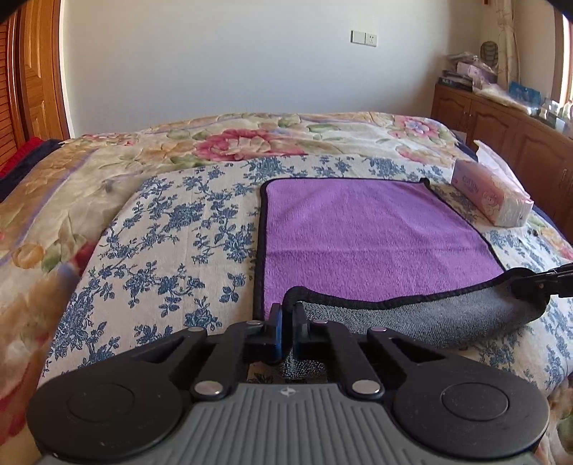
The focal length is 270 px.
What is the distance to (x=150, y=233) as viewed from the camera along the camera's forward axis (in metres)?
0.28

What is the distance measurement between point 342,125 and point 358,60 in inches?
37.46

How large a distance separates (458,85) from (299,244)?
1.73 meters

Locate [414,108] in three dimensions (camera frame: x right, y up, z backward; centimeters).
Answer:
(84.6, 94.9, -148.8)

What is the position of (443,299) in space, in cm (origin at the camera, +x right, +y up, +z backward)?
(13.3, -4.5, -20.0)

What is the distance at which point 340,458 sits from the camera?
0.125 ft

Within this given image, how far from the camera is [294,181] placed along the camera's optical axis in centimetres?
38.6

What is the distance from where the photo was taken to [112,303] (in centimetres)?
19.6

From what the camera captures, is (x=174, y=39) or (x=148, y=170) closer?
(x=148, y=170)

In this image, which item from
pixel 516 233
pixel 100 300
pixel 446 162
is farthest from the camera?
pixel 446 162

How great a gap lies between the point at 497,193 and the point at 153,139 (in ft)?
2.65

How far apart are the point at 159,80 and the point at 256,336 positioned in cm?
164.7

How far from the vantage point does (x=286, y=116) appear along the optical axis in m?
0.77

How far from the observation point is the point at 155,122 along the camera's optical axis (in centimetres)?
133.6

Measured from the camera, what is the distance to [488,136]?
1.06 m

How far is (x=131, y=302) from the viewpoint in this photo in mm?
199

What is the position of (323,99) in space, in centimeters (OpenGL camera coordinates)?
(20.3, 88.8, -141.9)

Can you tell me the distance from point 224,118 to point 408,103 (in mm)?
1350

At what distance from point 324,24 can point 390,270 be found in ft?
5.15

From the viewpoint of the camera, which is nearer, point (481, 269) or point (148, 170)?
point (481, 269)

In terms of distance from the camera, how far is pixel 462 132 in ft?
4.12

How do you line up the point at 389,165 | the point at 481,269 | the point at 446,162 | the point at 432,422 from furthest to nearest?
1. the point at 446,162
2. the point at 389,165
3. the point at 481,269
4. the point at 432,422
